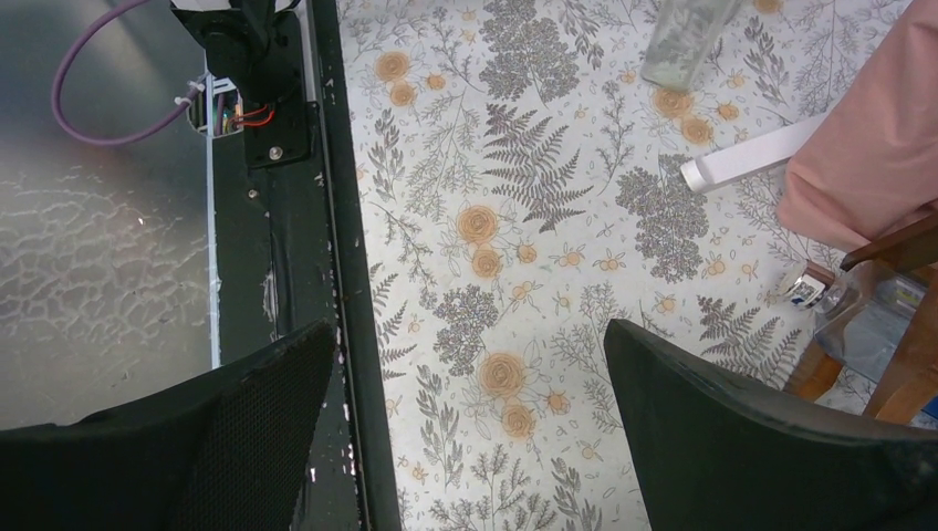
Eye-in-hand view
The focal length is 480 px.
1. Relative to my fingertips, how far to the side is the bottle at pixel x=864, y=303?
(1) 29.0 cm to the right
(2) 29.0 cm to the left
1
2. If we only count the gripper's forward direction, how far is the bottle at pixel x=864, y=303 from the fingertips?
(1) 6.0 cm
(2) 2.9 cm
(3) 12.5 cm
3
